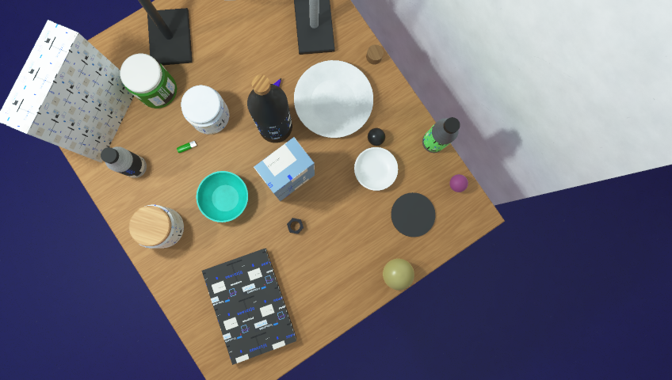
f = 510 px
the spot at (250,49) distance from viewpoint: 115.5 centimeters
the bowl seen at (222,196) camera distance: 111.2 centimeters
line length the spot at (250,49) to the bowl seen at (222,196): 34.3 centimeters
the spot at (108,154) range from camera: 97.3 centimeters
distance camera to the jar seen at (204,109): 103.8 centimeters
depth margin the ball seen at (376,136) over the spot at (285,173): 14.7 centimeters
